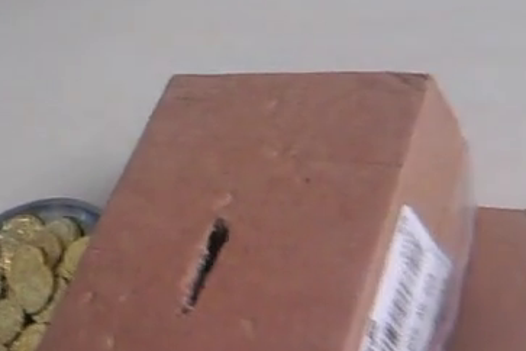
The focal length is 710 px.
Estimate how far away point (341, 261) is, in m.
0.261
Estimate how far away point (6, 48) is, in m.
0.666
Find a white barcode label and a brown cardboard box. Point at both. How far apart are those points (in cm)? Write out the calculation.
White barcode label: pixel (416, 269), depth ≈ 27.8 cm
Brown cardboard box: pixel (236, 269), depth ≈ 28.1 cm
Offset in the image plane ≈ 6.9 cm
Depth offset = 28.1 - 27.8 = 0.3 cm
Distance = √(offset in the image plane² + depth offset²) = √(6.9² + 0.3²) = 6.9 cm
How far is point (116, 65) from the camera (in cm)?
57.2
